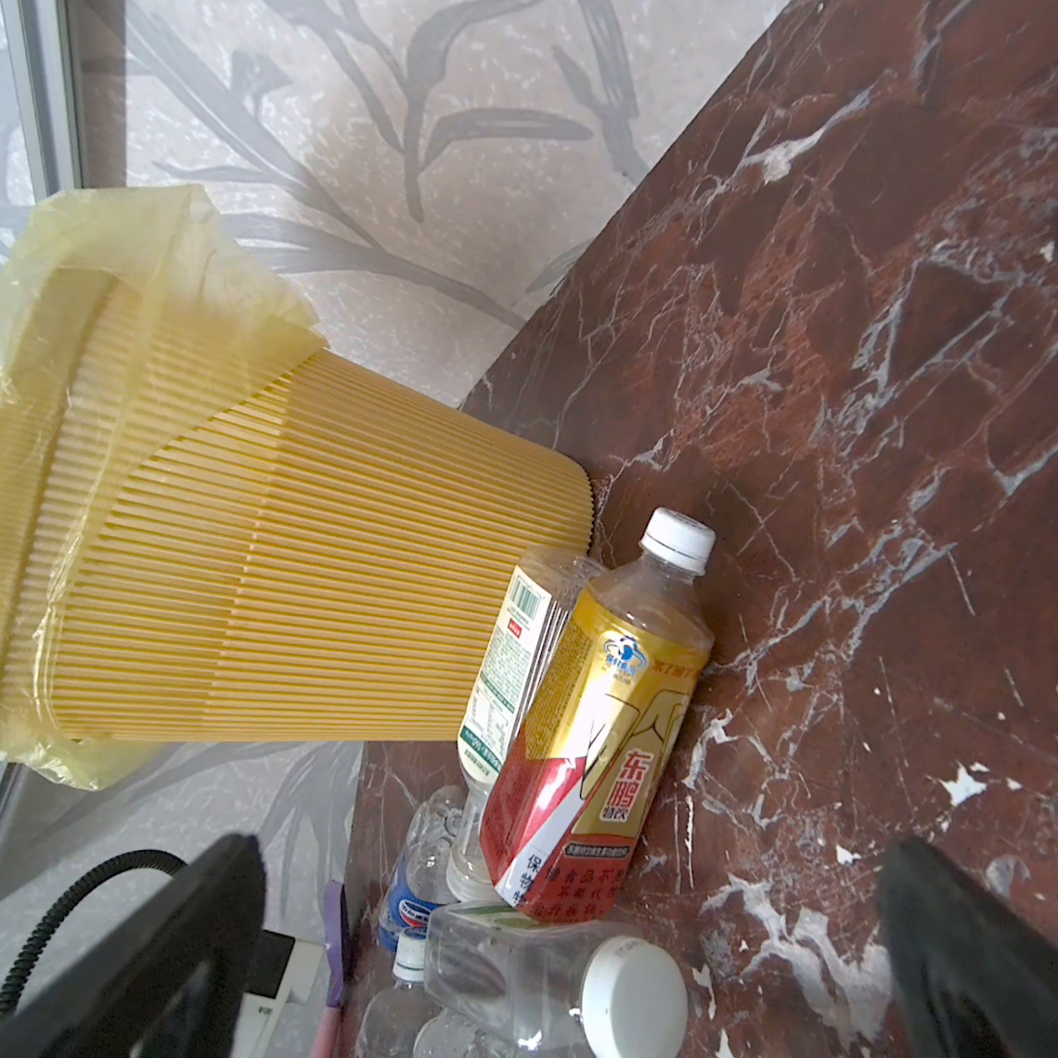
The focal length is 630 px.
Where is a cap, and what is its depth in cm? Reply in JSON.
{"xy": [630, 1001], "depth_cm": 23.6}
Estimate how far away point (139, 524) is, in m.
0.284
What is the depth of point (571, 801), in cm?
27.5
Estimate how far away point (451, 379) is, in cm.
74.7
